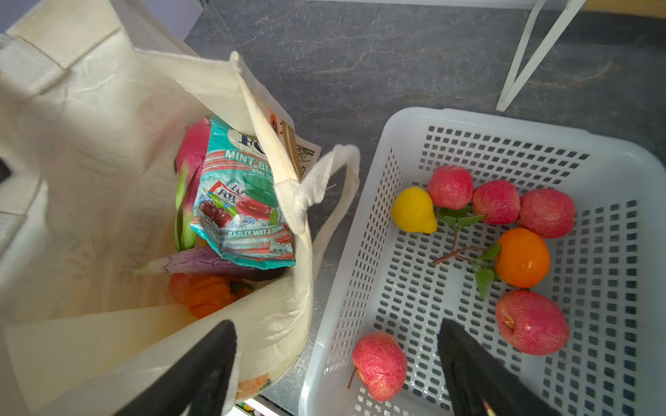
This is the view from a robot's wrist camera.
**From this camera angle, which side of the cream strap handle at (297, 195) should you avoid searching to find the yellow fruit at (412, 213): right or left?
A. right
B. left**
B. left

**If the cream strap handle at (297, 195) and the yellow fruit at (412, 213) were slid sideways until both sat on one line of sight from the camera, which would be hidden behind the other, the yellow fruit at (412, 213) or the cream strap handle at (297, 195)?
A. the cream strap handle
B. the yellow fruit**
B. the yellow fruit

**With the camera turned upside down around its lens axis, which side of the teal packet at (239, 220) would the yellow fruit at (412, 213) be on, right or left?
A. left
B. right**
A. left

